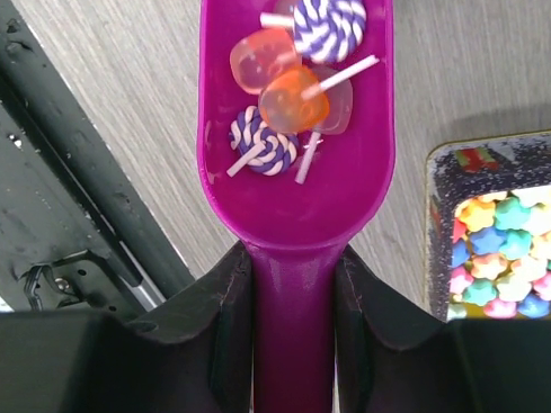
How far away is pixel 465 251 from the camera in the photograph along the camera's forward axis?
292 mm

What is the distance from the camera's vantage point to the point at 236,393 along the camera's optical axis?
0.09 m

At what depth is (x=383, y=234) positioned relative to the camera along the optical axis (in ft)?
1.01

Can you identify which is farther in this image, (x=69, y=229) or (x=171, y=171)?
(x=69, y=229)

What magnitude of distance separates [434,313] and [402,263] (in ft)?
0.14

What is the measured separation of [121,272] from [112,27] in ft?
0.59

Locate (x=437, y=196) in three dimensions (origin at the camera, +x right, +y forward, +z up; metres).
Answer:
(0.094, 0.251, 0.006)

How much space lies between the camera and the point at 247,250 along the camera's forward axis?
0.405 feet

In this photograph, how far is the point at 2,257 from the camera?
0.33 metres

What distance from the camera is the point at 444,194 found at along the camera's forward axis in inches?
9.35

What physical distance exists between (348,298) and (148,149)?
21.6cm

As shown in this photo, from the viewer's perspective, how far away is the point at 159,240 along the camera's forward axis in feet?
1.12

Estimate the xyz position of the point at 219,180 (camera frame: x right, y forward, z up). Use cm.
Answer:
(-1.6, 13.0, 0.8)

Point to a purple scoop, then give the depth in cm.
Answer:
[298,196], 13.4 cm

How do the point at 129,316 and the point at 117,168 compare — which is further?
the point at 129,316

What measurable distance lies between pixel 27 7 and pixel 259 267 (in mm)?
207

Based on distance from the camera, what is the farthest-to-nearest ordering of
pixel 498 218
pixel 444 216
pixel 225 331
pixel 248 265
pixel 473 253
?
1. pixel 473 253
2. pixel 498 218
3. pixel 444 216
4. pixel 248 265
5. pixel 225 331

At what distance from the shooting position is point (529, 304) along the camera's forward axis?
0.32 metres
